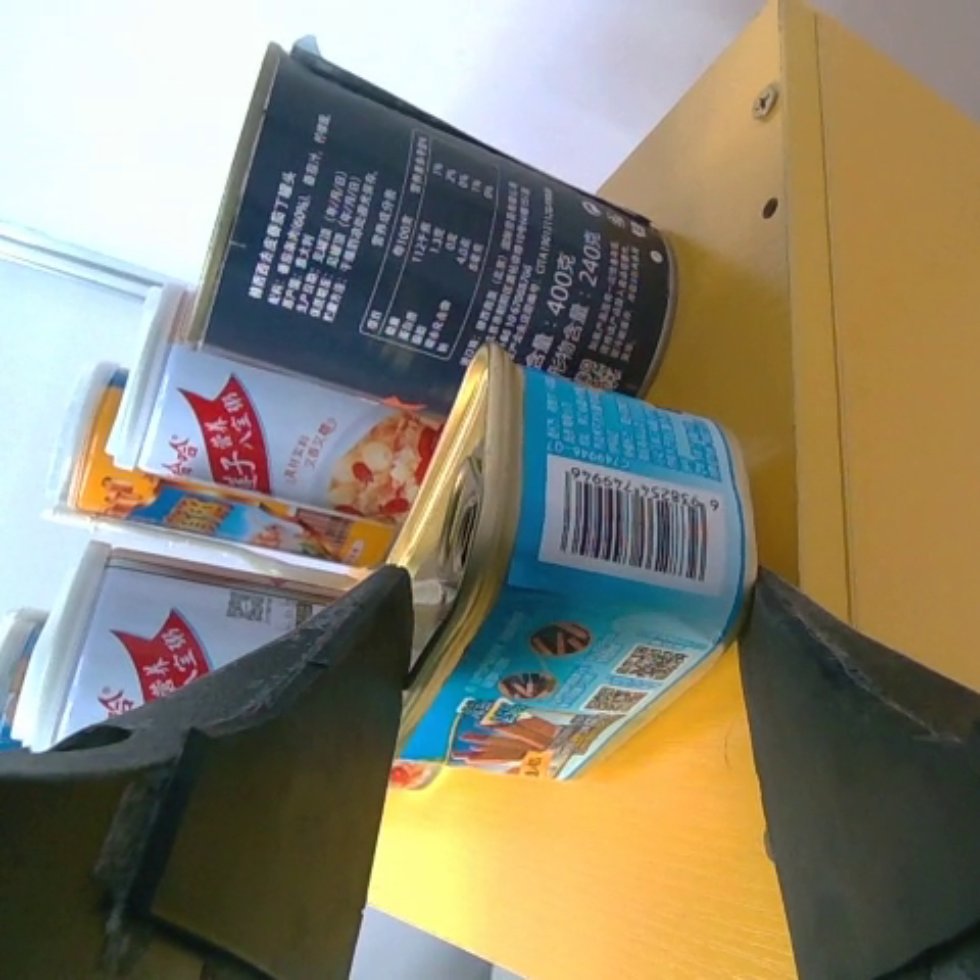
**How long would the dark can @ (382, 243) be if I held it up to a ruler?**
10.6 cm

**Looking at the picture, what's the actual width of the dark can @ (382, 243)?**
6.5 cm

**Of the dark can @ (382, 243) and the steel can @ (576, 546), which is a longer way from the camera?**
the dark can

